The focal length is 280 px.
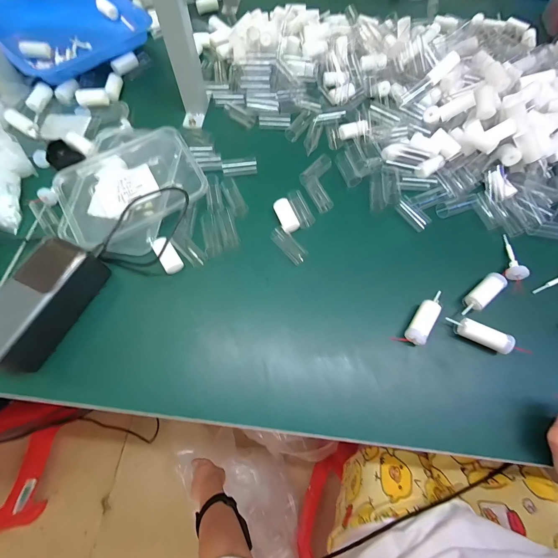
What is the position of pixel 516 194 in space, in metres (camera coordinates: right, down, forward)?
(0.317, -0.113, 0.368)

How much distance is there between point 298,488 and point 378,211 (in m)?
0.933

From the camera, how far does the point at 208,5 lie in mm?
553

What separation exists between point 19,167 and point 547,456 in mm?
690

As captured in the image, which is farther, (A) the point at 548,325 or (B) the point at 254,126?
(B) the point at 254,126

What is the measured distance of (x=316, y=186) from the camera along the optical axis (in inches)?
14.74

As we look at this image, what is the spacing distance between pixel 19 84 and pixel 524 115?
744 millimetres

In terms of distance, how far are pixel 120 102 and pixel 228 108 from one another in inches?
6.81

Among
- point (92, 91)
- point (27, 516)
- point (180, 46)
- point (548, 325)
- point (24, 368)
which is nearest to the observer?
point (24, 368)

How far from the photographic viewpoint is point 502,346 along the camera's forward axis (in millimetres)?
290

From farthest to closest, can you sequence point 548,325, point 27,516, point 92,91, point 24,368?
point 27,516, point 92,91, point 548,325, point 24,368

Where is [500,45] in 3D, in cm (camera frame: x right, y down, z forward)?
(37.5, -39.4, 46.5)

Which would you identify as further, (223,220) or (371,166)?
(371,166)

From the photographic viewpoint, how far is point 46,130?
414 millimetres

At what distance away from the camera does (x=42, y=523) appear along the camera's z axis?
2.605 ft

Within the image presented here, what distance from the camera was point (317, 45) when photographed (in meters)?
0.467

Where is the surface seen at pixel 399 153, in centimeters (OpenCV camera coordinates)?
(17.1, -17.7, 39.0)

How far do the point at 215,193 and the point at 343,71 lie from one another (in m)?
0.310

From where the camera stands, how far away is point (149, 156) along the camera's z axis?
36.7cm

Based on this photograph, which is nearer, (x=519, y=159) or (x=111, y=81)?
(x=519, y=159)

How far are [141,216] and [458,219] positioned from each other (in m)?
0.415

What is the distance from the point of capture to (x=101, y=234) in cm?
33.9

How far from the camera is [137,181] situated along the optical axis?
0.351 meters
